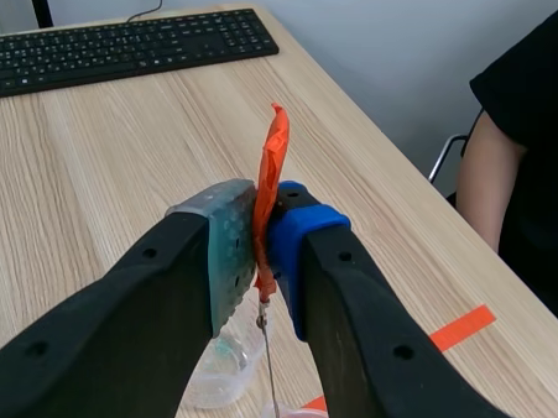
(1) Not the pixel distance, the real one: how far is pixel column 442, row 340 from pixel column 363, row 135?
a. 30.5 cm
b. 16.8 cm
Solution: a. 30.5 cm
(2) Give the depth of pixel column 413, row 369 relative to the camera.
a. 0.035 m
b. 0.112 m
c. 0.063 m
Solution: c. 0.063 m
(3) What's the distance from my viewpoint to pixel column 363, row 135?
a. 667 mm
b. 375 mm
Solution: a. 667 mm
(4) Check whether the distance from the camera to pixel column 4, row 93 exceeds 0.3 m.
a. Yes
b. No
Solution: a. Yes
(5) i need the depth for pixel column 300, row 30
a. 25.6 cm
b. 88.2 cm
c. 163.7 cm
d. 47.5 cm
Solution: b. 88.2 cm
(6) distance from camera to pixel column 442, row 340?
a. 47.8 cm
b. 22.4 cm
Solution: a. 47.8 cm
